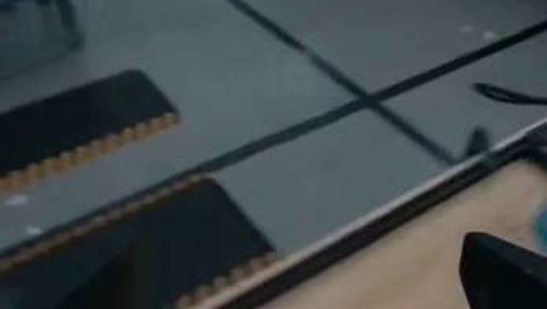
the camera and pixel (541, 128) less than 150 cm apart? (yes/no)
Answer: Yes
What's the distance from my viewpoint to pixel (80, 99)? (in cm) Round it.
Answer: It's roughly 228 cm from the lens.
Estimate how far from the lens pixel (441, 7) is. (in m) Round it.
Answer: Pixel (441, 7) sits about 3.07 m away.
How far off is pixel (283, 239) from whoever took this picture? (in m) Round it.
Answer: That's 1.73 m.
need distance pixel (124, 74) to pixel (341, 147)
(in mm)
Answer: I'd say 1094 mm.
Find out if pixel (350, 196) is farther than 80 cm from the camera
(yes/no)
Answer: Yes
